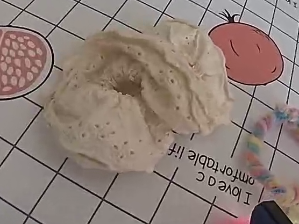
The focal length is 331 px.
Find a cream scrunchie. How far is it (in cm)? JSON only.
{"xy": [139, 97], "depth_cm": 17.4}
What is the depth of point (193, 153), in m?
0.199
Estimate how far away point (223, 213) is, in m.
0.184
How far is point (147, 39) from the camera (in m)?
0.175
